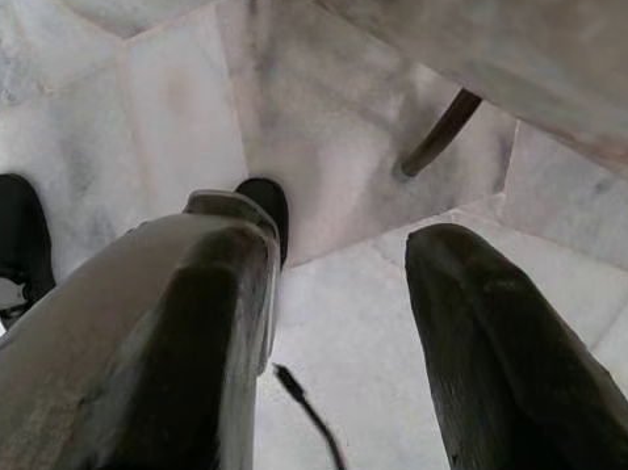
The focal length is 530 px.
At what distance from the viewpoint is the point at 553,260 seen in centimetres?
65.4

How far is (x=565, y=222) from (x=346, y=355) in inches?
12.30

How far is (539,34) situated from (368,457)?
1.918ft

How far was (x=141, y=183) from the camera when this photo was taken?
2.028 feet

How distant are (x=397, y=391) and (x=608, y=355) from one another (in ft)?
0.894

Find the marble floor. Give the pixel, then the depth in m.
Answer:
(147, 84), 0.600 m

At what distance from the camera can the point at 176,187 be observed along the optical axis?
620 mm

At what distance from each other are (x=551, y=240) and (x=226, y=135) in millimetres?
411

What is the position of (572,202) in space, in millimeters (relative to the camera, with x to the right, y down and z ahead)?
(311, -39, 641)

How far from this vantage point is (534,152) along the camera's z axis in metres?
0.628

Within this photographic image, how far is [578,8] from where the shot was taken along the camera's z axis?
0.672 ft

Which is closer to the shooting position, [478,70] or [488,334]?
[488,334]

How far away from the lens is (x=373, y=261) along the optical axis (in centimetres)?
64.5

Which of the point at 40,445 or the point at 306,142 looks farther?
the point at 306,142

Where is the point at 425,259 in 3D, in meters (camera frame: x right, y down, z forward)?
(0.020, 0.004, 0.095)

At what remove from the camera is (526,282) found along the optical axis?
0.244 feet

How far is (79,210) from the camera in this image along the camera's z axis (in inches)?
24.50

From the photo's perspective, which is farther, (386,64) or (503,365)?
(386,64)
